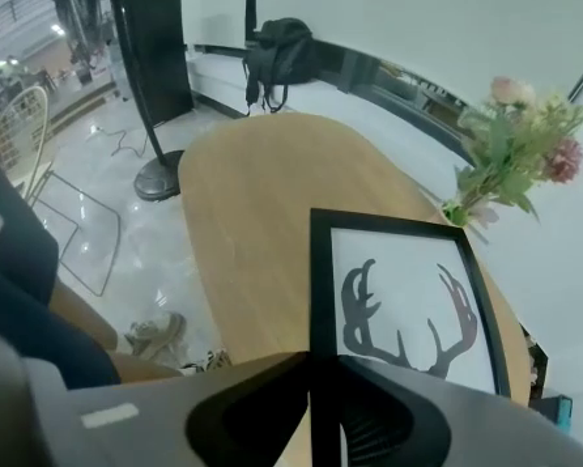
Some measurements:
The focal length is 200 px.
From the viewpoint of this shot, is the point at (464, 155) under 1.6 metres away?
yes

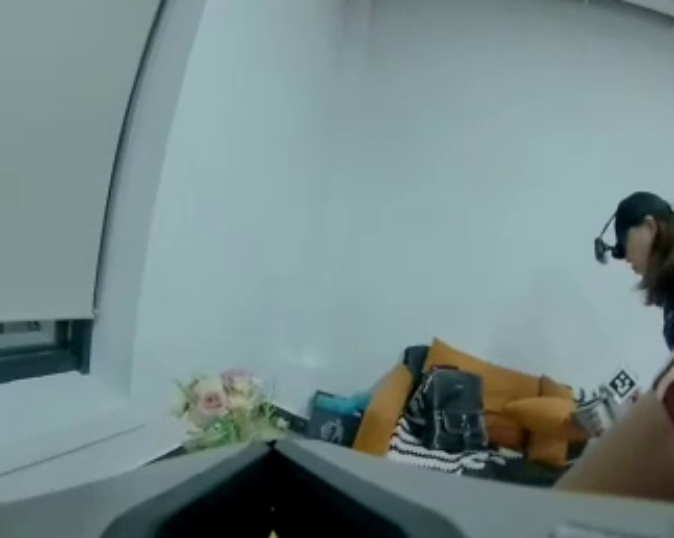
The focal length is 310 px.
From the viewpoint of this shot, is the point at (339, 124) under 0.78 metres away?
no

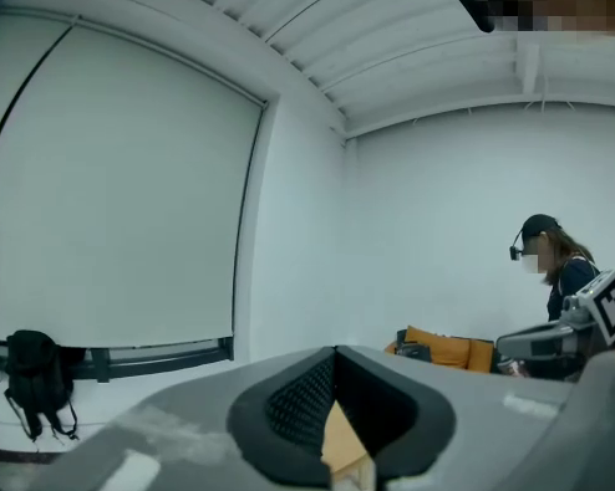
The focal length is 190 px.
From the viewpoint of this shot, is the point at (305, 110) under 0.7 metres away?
no

